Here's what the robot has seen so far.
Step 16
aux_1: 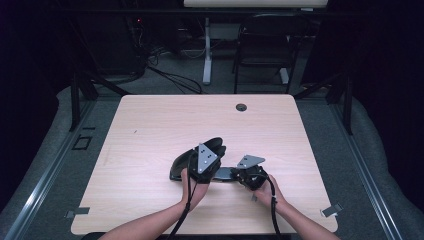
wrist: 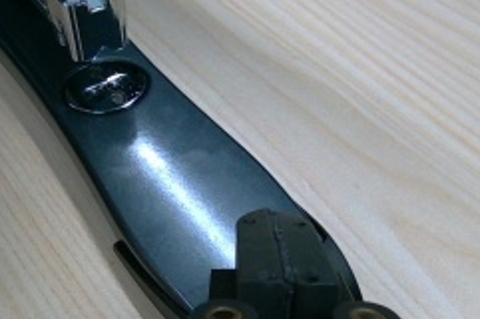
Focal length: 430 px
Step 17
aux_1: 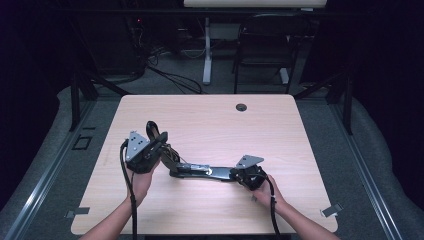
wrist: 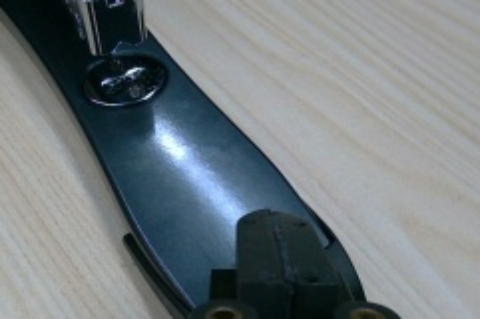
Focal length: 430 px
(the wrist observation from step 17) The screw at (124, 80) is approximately 3 cm in width.
